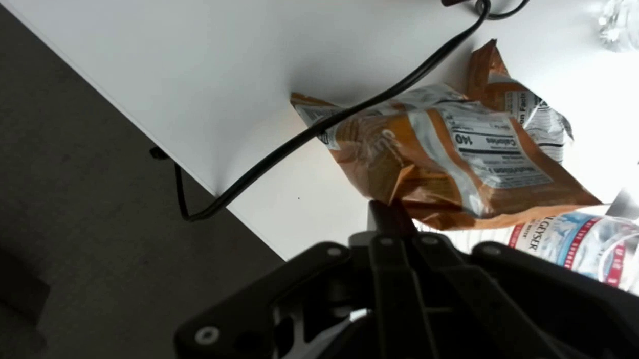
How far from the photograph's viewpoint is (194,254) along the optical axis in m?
1.030

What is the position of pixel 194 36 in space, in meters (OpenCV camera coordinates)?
(-0.075, -0.086, 0.225)

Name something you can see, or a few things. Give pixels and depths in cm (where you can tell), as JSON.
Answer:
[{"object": "water bottle", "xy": [573, 246]}, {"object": "orange packet", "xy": [439, 159], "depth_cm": 15.8}, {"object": "black cord", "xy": [317, 130]}]

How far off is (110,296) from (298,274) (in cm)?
102.8

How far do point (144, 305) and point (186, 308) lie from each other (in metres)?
0.113

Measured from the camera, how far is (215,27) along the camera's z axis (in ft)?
0.754

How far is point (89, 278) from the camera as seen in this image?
3.010 ft

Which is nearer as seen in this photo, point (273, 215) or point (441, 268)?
point (441, 268)

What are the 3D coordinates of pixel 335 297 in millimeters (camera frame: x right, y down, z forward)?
(5, 39, 122)

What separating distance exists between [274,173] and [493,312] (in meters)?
0.197

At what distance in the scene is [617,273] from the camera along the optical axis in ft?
0.681

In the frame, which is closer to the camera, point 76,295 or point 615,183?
point 615,183

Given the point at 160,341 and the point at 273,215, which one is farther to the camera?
the point at 160,341

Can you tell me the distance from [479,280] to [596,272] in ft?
0.536

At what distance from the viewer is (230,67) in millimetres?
238

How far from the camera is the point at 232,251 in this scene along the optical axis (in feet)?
3.539

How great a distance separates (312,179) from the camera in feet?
0.922

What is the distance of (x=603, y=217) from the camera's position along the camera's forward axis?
0.750 ft
